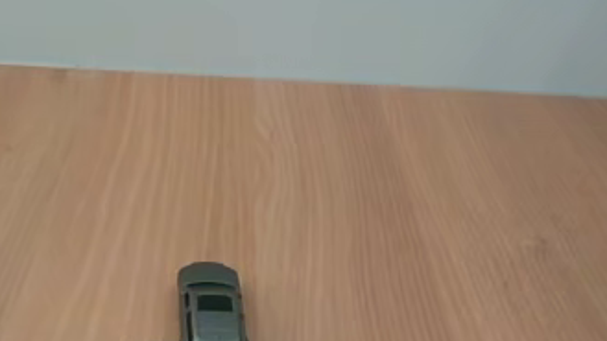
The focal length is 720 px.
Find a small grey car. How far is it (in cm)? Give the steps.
Pixel: (213, 330)
Opposite edges: (180, 333), (245, 326)
Size in the image = sqrt((245 - 180)**2 + (333 - 326)**2) = 65 px
Actual size ~ 2.5 cm
Depth = focal length * actual size / size in the image = 720 * 2.5 / 65 = 27.7 cm
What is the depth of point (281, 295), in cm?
31.7
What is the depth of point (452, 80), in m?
0.48
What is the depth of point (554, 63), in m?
0.48
